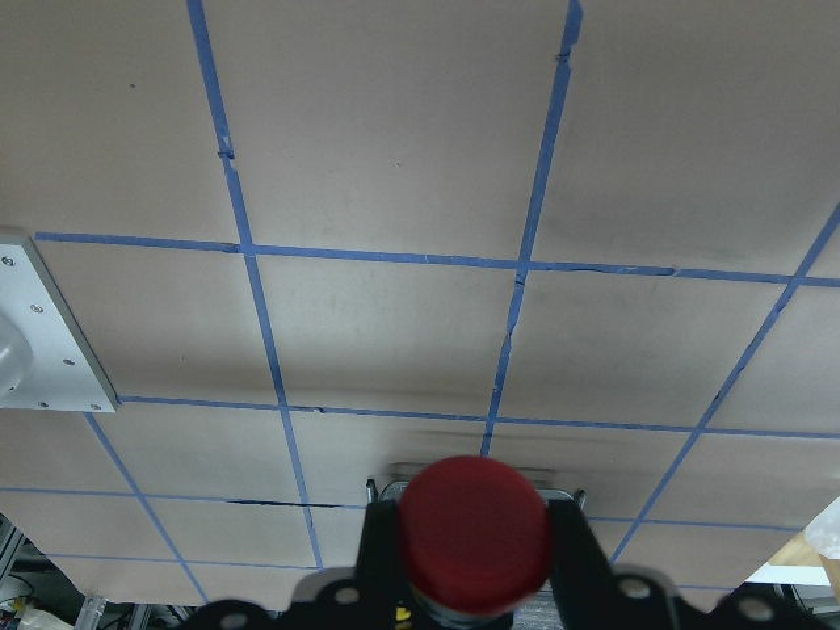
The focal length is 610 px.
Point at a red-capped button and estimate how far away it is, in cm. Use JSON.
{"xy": [474, 519], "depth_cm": 13.9}
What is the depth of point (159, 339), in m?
0.620
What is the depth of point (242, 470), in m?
0.812
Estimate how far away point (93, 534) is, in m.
0.983
